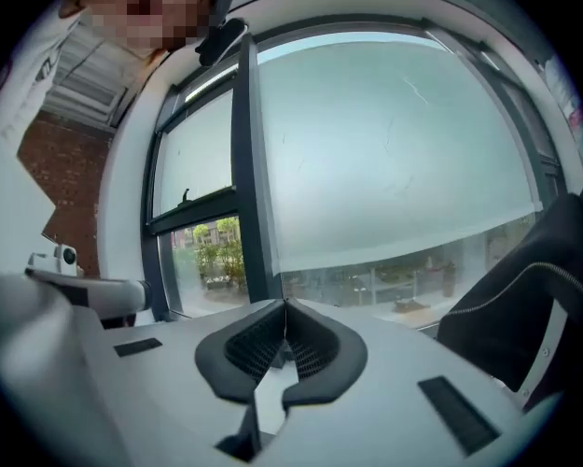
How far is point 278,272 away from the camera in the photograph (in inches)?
20.43

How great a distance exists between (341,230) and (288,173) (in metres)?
0.296

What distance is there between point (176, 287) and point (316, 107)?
4.249 feet

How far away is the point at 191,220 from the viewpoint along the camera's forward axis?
0.587m

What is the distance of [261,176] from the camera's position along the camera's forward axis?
50.1 centimetres

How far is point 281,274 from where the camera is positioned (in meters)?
0.535

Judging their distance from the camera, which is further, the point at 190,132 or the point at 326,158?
the point at 190,132

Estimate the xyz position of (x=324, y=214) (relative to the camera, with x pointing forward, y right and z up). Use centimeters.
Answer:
(48.8, 11.6, 6.8)

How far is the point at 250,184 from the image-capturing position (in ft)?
1.497

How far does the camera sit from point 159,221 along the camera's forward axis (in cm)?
66.8

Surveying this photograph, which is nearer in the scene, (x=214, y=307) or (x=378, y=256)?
(x=378, y=256)

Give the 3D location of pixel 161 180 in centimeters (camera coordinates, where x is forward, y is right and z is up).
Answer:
(71.3, -88.2, 35.2)

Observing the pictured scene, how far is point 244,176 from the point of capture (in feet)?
1.521

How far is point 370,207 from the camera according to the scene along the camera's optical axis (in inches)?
17.46

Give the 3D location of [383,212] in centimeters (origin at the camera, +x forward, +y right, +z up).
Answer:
(43.1, 31.7, 7.0)

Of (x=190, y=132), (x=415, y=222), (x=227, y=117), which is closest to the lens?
(x=415, y=222)

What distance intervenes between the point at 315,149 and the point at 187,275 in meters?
0.950

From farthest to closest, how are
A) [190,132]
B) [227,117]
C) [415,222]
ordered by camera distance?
[190,132] → [227,117] → [415,222]

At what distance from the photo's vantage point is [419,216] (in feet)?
1.292

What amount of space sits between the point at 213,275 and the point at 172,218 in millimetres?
390

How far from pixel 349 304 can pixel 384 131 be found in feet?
2.215

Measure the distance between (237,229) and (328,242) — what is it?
15.50 inches

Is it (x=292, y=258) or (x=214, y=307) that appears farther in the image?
(x=214, y=307)
